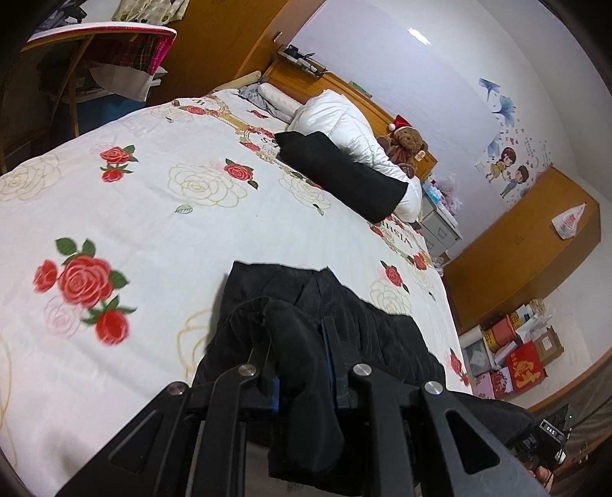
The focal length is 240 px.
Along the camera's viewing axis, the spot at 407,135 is 1.3m out.
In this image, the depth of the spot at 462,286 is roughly 1.9m.
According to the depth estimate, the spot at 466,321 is 1.7m from the camera.
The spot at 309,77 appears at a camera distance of 1.2m.
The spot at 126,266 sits 0.3m from the camera.
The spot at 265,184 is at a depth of 0.6m.
